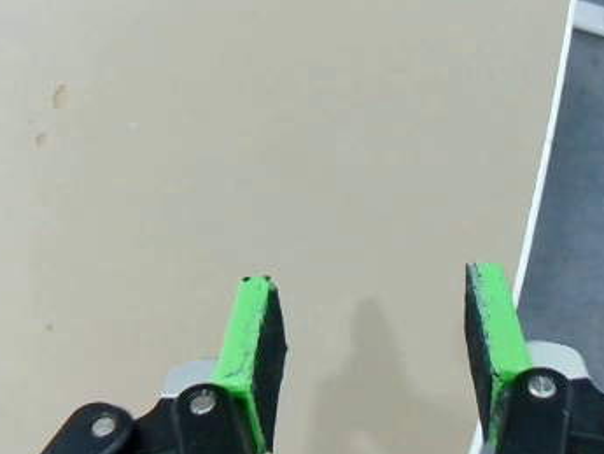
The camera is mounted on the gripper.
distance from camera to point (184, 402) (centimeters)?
Roughly 10.8 cm

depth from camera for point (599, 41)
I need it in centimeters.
Roughly 109.6 cm

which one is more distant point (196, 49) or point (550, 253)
Point (550, 253)

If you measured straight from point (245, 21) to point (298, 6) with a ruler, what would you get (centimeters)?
Roughly 2.5 cm

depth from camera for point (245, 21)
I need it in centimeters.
Roughly 27.5 cm

